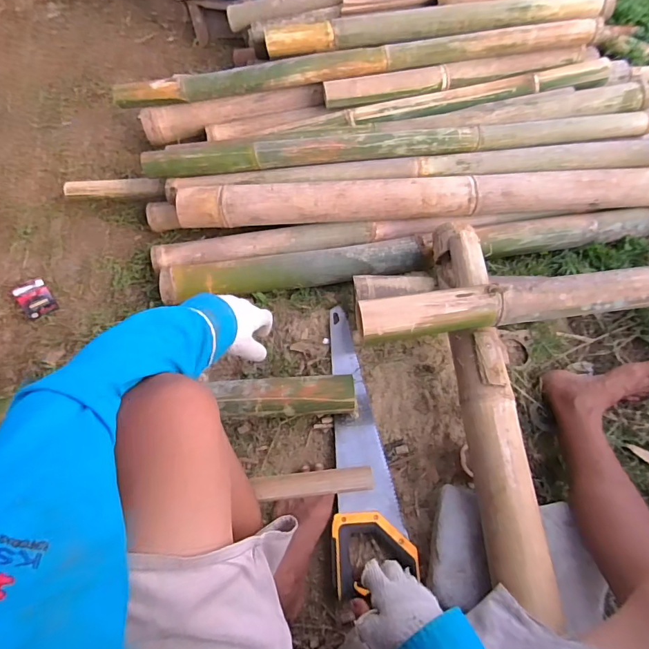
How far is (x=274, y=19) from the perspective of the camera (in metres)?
1.26

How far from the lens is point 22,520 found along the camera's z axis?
25.8 centimetres

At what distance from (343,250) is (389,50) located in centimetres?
57.1

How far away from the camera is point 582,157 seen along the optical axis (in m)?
0.97

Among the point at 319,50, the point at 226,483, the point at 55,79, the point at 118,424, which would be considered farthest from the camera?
the point at 55,79

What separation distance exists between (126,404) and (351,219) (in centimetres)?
71.5

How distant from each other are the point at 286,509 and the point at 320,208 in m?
0.61

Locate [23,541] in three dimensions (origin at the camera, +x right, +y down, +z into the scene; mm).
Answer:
(-158, 115, 248)

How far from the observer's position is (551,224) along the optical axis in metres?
1.01

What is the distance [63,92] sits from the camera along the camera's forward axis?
4.928ft

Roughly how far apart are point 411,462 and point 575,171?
79.5 centimetres

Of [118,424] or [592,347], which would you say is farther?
[592,347]

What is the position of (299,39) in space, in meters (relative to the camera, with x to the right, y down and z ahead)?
(-0.063, -0.766, 1.134)

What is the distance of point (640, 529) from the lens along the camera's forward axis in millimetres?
562

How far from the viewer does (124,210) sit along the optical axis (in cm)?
117.8

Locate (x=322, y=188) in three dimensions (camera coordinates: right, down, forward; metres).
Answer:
(-0.003, -0.304, 0.953)

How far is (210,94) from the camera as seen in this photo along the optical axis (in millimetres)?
1164

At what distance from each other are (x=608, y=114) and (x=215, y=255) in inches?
40.26

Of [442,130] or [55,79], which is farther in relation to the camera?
[55,79]

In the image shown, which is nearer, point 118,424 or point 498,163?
point 118,424

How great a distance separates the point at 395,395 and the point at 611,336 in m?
0.51

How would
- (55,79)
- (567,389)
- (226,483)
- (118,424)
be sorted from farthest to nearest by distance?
(55,79) → (567,389) → (226,483) → (118,424)

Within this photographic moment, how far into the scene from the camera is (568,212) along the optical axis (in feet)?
3.29
